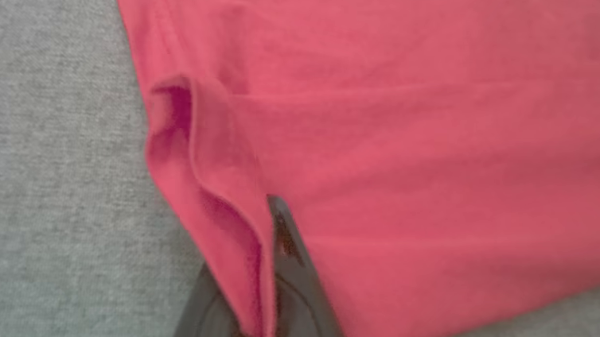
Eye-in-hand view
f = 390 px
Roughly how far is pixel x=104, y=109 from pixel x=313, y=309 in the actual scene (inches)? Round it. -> 3 in
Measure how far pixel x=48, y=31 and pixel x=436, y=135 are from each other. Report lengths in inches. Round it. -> 5 in
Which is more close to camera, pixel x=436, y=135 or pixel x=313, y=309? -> Pixel x=313, y=309
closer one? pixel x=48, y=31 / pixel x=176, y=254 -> Pixel x=176, y=254
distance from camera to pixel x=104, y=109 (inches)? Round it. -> 4 in
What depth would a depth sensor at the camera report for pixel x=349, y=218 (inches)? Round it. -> 4 in
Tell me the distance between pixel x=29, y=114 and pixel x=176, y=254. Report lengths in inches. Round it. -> 2 in
